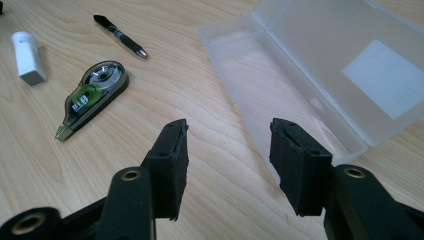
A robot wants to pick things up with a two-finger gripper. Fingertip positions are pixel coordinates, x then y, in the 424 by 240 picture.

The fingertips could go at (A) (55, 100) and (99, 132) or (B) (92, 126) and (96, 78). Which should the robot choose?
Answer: A

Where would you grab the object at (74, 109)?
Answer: [[59, 109], [130, 67]]

